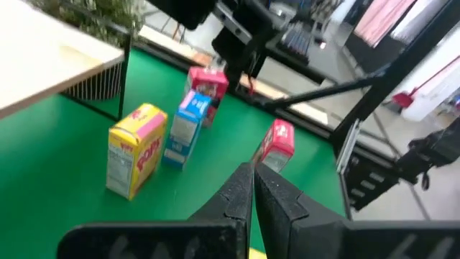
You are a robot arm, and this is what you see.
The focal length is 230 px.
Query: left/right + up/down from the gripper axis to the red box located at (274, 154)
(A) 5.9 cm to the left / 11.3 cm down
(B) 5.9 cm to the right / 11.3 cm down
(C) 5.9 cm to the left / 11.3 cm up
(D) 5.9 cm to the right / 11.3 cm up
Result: (B) 5.9 cm to the right / 11.3 cm down
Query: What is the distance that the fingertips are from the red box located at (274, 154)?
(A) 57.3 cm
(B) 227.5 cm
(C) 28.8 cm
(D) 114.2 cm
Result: (C) 28.8 cm
